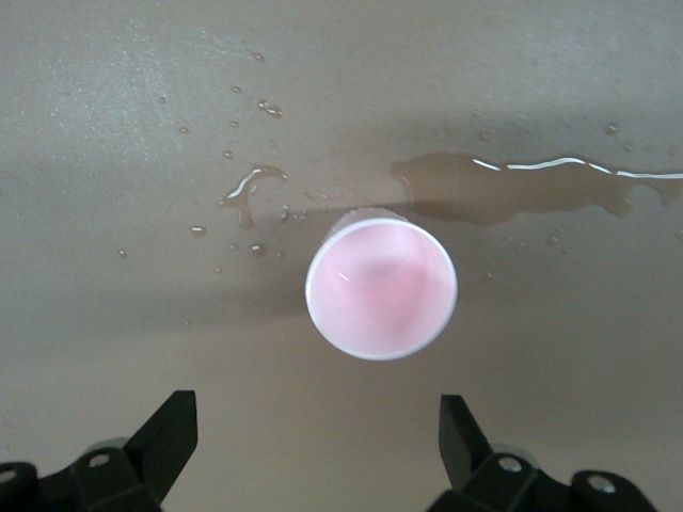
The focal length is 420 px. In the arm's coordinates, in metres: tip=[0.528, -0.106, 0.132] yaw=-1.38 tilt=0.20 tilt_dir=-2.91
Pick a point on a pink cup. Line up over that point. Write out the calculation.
Pink cup: at (380, 280)
Going straight down, the gripper lands at: (328, 289)
Offset right in the picture ≈ 0.037 m
Offset up in the picture ≈ 0.008 m
Picture right, in the arm's axes = (cos(yaw), sin(yaw)) = (cos(-1.38), sin(-1.38)) = (0.190, -0.982)
Picture up, in the arm's axes = (-sin(yaw), cos(yaw)) = (0.982, 0.190)
Move = offset right × picture right + offset up × picture up = 0.037 × (0.190, -0.982) + 0.008 × (0.982, 0.190) = (0.015, -0.035) m
Target = tip + move = (0.528, -0.106) + (0.015, -0.035) = (0.543, -0.141) m
Distance to move = √(0.015² + (-0.035)²) = 0.038 m
Lined up to begin with (within 0.02 m)? 0.038 ≥ 0.02, so no
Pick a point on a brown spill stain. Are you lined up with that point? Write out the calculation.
Brown spill stain: at (449, 186)
Going straight down, the gripper lands at: (328, 289)
Offset right in the picture ≈ 0.084 m
Offset up in the picture ≈ 0.073 m
Picture right, in the arm's axes = (cos(yaw), sin(yaw)) = (cos(-1.38), sin(-1.38)) = (0.190, -0.982)
Picture up, in the arm's axes = (-sin(yaw), cos(yaw)) = (0.982, 0.190)
Move = offset right × picture right + offset up × picture up = 0.084 × (0.190, -0.982) + 0.073 × (0.982, 0.190) = (0.088, -0.069) m
Target = tip + move = (0.528, -0.106) + (0.088, -0.069) = (0.616, -0.175) m
Distance to move = √(0.088² + (-0.069)²) = 0.112 m
Lined up (within 0.02 m)? 0.112 ≥ 0.02, so no
